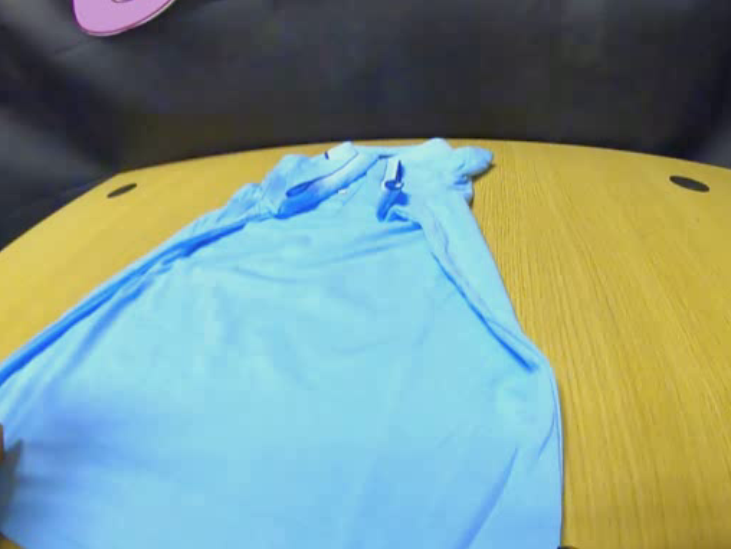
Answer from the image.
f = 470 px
Now determine: point (363, 261) or point (538, 497), which is farther from the camera?

point (363, 261)

Now determine: point (157, 389) or point (544, 190), which is farther from the camera?

point (544, 190)

Now determine: point (654, 506) or point (363, 402), which is farther from the camera?

point (363, 402)

